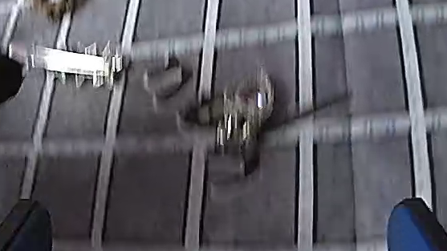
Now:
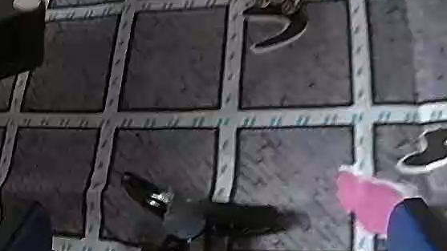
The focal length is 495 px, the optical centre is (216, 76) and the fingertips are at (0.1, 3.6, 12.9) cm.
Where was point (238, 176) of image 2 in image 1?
out of view
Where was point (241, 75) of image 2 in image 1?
[201, 217]
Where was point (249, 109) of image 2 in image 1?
[208, 248]
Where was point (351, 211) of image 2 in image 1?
out of view
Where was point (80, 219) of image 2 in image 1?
out of view
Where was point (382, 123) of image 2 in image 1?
out of view
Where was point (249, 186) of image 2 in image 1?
out of view
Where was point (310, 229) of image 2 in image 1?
out of view
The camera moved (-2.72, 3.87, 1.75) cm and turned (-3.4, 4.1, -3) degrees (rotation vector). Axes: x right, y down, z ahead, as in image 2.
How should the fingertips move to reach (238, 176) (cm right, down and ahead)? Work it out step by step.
Same point in image 1: out of view, so can't triangulate
Estimated depth ≈ 13.7 cm
Right of the camera = (x - centre x) × depth / focal length = (238 - 216) × 13.7 / 495 = 0.6 cm
Down from the camera = (y - centre y) × depth / focal length = (176 - 76) × 13.7 / 495 = 2.8 cm
From the fingertips = (right, down, depth) - fingertips = (0.6, 2.8, 13.7) - (0.1, 3.6, 12.9) = (0.5, -0.8, 0.8) cm
Would closing now pinch that exact spot? maybe
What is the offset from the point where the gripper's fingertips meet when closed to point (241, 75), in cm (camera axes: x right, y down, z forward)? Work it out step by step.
Same point in image 1: (201, 217)
Lens distortion: small
Without the rotation = (201, 217) rotated by (3.4, -4.1, 3) degrees = (159, 184)
Parallax in y = 184 - 75 = 109 px
Pixels from centre = 184 - 76 = 108 px
Depth = (focal length × move down - pixels from centre × move ahead) / parallax = (495 × 3.87 - 108 × 1.75) / 109 = (1915.65 - 189) / 109 = 1726.65 / 109 = 15.8 cm
Right of the camera = (x - centre x) × depth / focal length = (241 - 216) × 15.8 / 495 = 0.8 cm
Down from the camera = (y - centre y) × depth / focal length = (75 - 76) × 15.8 / 495 = 0.0 cm
From the fingertips = (right, down, depth) - fingertips = (0.8, 0.0, 15.8) - (0.1, 3.6, 12.9) = (0.7, -3.6, 2.9) cm
Would closing now pinch that exact spot? no
